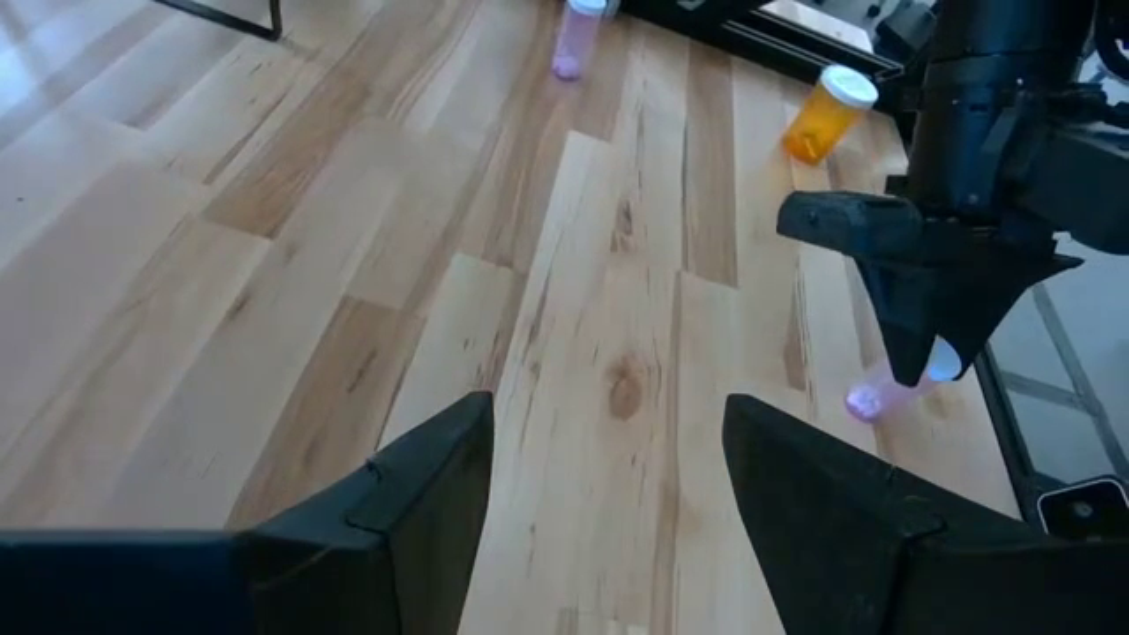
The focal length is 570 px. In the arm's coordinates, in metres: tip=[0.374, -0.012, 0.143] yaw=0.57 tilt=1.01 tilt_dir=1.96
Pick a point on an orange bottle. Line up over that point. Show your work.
Orange bottle: at (844, 96)
Where the gripper would land: (485, 596)
Offset right in the picture ≈ 0.236 m
Offset up in the picture ≈ 0.351 m
Picture right, in the arm's axes = (cos(yaw), sin(yaw)) = (cos(0.57), sin(0.57)) = (0.842, 0.540)
Picture up, in the arm's axes = (-sin(yaw), cos(yaw)) = (-0.540, 0.842)
Move = offset right * picture right + offset up * picture up = 0.236 * (0.842, 0.540) + 0.351 * (-0.540, 0.842) = (0.009, 0.423) m
Target = tip + move = (0.374, -0.012) + (0.009, 0.423) = (0.383, 0.411) m
Distance to move = sqrt(0.009^2 + 0.423^2) = 0.423 m
Lined up before moving (within 0.02 m)? 0.423 >= 0.02, so no
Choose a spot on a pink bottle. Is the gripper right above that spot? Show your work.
Pink bottle: at (577, 41)
Where the gripper would land: (485, 596)
Offset right in the picture ≈ 0.030 m
Offset up in the picture ≈ 0.381 m
Picture right, in the arm's axes = (cos(yaw), sin(yaw)) = (cos(0.57), sin(0.57)) = (0.842, 0.540)
Picture up, in the arm's axes = (-sin(yaw), cos(yaw)) = (-0.540, 0.842)
Move = offset right * picture right + offset up * picture up = 0.030 * (0.842, 0.540) + 0.381 * (-0.540, 0.842) = (-0.180, 0.337) m
Target = tip + move = (0.374, -0.012) + (-0.180, 0.337) = (0.194, 0.325) m
Distance to move = sqrt((-0.180)^2 + 0.337^2) = 0.382 m
Lined up (within 0.02 m)? 0.382 >= 0.02, so no
